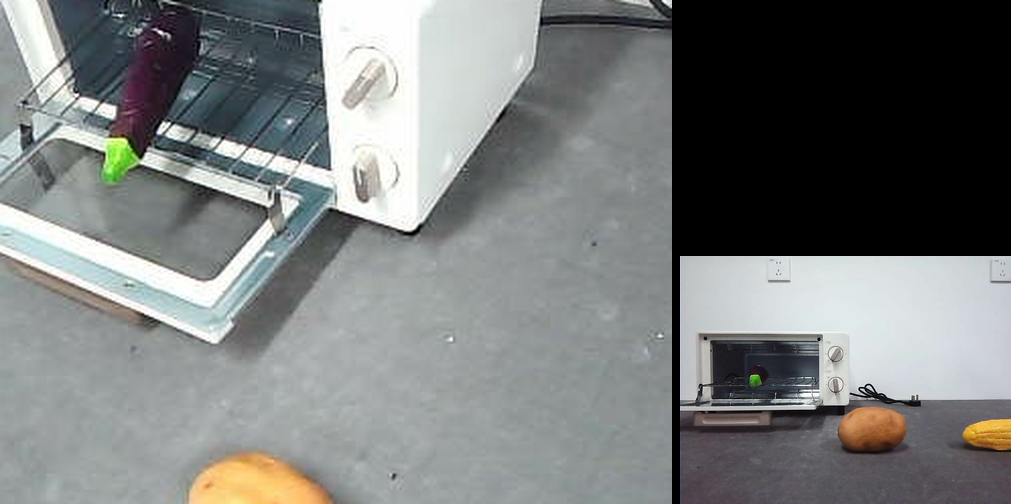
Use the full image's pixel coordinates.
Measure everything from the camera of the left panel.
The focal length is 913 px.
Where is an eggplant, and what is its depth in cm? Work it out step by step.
Location: (155, 86)
Edges: (124, 84), (171, 104)
Span in pixels = sqrt((171 - 124)^2 + (104 - 84)^2) = 51 px
Actual span ≈ 3.7 cm
Distance = focal length * actual span / span in pixels = 913 * 3.7 / 51 = 66.2 cm
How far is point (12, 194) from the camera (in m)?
0.789
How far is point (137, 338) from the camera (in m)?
0.672
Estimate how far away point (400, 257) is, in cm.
67.5
